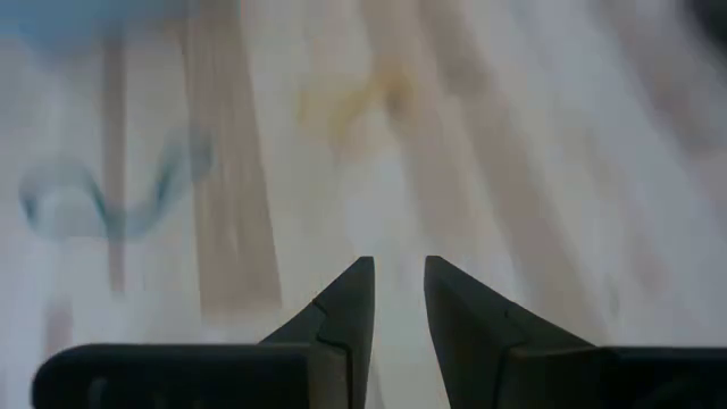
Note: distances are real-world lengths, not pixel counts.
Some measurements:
(1) How far is it from the spot at (x=694, y=83) over to the spot at (x=579, y=281)?
Solution: Approximately 0.177 meters.
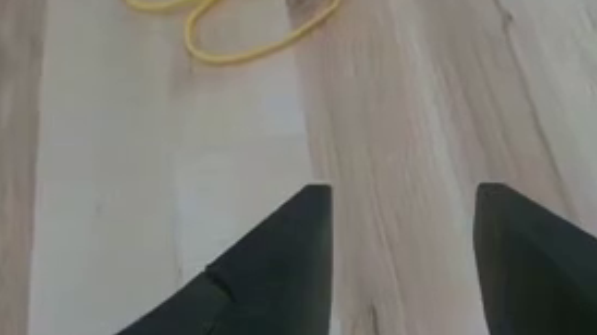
(2) How far is it from the spot at (x=373, y=16) over to the spot at (x=83, y=77)?
Solution: Approximately 0.104 meters.
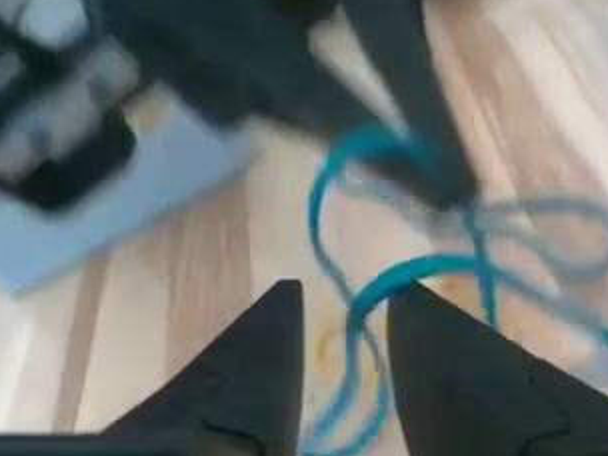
(3) How far is it from the spot at (x=47, y=85) over to the spot at (x=241, y=291)?
Solution: Approximately 0.178 meters.
